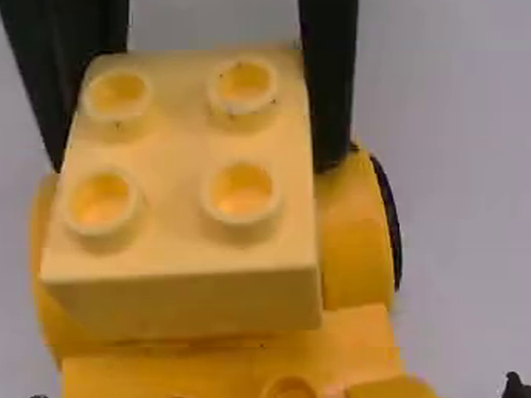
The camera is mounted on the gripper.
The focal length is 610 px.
Width across the paler yellow block at pixel (x=186, y=199), please.
1) 3.1 cm
2) 1.5 cm
3) 13.8 cm
4) 6.6 cm
1)
What depth would a depth sensor at the camera report for the paler yellow block at pixel (x=186, y=199)?
1) 2.5 cm
2) 7.4 cm
3) 3.6 cm
4) 5.1 cm
2)
